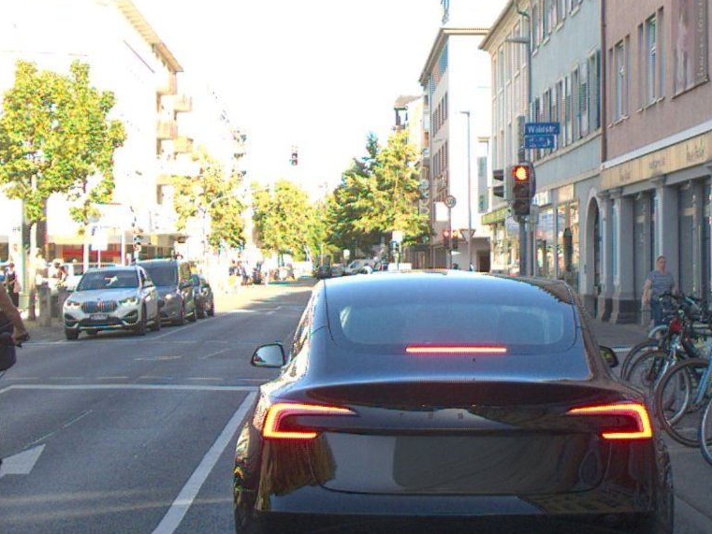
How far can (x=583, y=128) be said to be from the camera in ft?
140

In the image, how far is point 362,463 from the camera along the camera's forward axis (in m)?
5.72

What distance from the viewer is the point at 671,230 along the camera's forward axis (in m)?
32.3

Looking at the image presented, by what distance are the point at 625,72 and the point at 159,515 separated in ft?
95.4

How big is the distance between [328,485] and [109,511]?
4128 mm

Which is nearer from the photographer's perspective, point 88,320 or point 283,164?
point 88,320

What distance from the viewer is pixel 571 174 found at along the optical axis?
45.9 metres

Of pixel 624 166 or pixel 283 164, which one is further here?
pixel 283 164

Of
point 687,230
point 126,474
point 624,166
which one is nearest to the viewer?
point 126,474

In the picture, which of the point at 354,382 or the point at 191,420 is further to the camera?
the point at 191,420

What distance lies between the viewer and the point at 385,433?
576cm

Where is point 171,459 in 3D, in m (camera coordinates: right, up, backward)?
(-1.43, -1.43, -11.83)

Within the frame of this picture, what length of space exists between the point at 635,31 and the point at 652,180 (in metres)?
4.11

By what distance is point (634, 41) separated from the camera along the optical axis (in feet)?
117

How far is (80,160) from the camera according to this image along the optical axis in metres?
44.2

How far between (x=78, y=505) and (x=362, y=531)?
4.33m

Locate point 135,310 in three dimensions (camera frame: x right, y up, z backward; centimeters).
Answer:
(-502, -96, -3461)

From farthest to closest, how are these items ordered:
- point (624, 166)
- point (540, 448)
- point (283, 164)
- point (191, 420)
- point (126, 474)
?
point (283, 164), point (624, 166), point (191, 420), point (126, 474), point (540, 448)

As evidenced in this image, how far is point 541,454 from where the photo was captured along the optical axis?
5626 millimetres

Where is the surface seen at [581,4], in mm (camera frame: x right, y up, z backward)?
(6552, 7274, -43677)

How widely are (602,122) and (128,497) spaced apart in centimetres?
3183

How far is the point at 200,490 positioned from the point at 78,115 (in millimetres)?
35609

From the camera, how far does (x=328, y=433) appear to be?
5788mm
